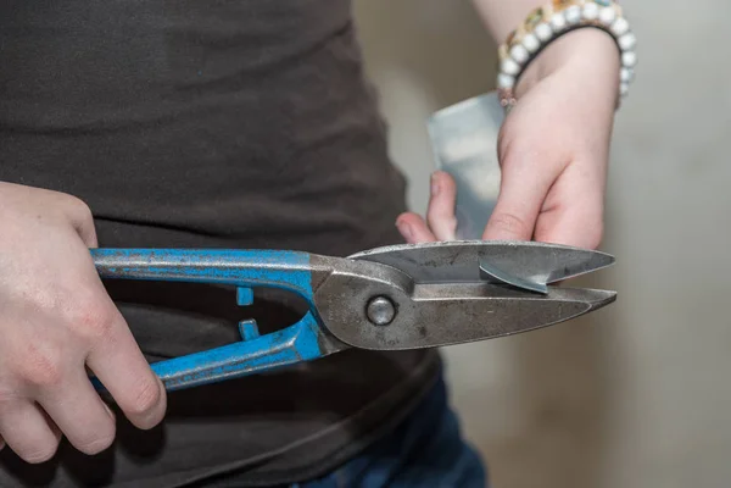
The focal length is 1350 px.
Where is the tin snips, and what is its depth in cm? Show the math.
Pixel: (373, 299)
Endpoints: (102, 277), (610, 292)
Apparent size = √((610 − 102)² + (292 − 277)²) = 508 px
True size ≈ 20.5 cm
Distance from the camera = focal length × true size ÷ apparent size = 1350 × 20.5 ÷ 508 = 54.5 cm
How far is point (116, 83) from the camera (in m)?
0.566
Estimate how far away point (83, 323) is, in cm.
50.1
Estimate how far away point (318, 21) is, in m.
0.633
